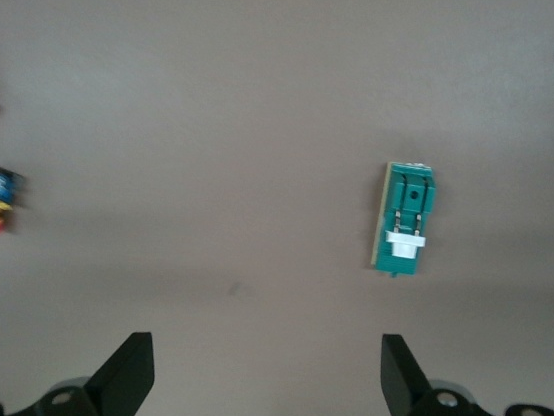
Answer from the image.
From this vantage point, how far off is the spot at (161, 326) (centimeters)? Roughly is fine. Roughly 48 centimeters
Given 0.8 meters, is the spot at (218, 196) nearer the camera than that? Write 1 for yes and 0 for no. 1
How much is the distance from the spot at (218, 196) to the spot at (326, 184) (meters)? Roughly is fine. Roughly 0.13 meters
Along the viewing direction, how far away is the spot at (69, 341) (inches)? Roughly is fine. Roughly 19 inches
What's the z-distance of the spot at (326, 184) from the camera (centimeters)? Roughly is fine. Roughly 44 centimeters
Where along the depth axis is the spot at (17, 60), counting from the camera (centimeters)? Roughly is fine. Roughly 45 centimeters
